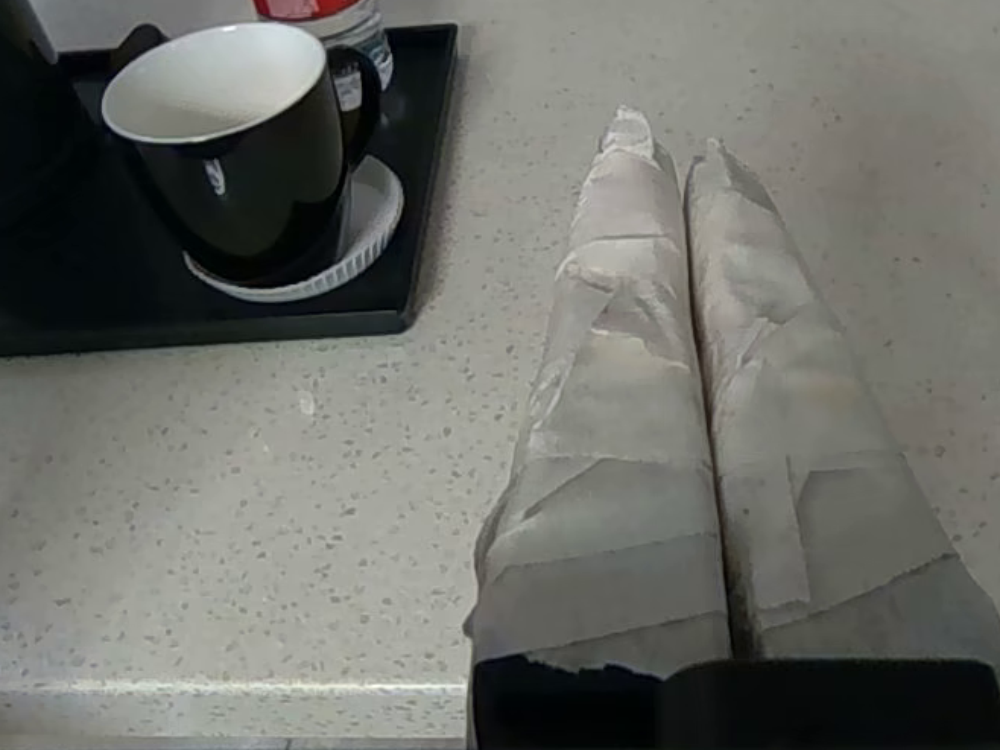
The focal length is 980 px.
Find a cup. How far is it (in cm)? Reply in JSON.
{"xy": [243, 140], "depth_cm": 37.8}
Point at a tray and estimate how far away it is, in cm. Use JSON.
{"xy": [75, 285], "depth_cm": 45.4}
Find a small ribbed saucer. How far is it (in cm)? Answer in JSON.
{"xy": [371, 186], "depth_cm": 47.5}
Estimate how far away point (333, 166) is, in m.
0.422
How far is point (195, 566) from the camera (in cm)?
35.0
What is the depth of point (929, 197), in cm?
47.2
